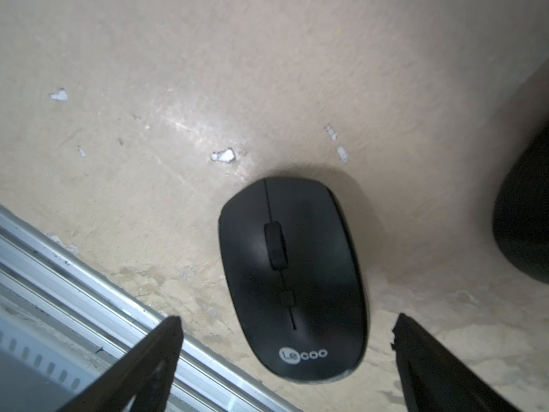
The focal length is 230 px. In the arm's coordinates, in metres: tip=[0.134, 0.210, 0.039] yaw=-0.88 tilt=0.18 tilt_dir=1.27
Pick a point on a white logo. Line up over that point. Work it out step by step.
White logo: at (290, 355)
Where the gripper would land: (289, 335)
Offset right in the picture ≈ 0.000 m
Offset up in the picture ≈ -0.011 m
Picture right, in the arm's axes = (cos(yaw), sin(yaw)) = (cos(-0.88), sin(-0.88)) = (0.637, -0.771)
Picture up, in the arm's axes = (-sin(yaw), cos(yaw)) = (0.771, 0.637)
Move = offset right · picture right + offset up · picture up = 0.000 · (0.637, -0.771) + (-0.011) · (0.771, 0.637) = (-0.008, -0.007) m
Target = tip + move = (0.134, 0.210) + (-0.008, -0.007) = (0.126, 0.203) m
Distance to move = √((-0.008)² + (-0.007)²) = 0.011 m
Lined up before the move (within 0.02 m)? 0.011 < 0.02, so yes
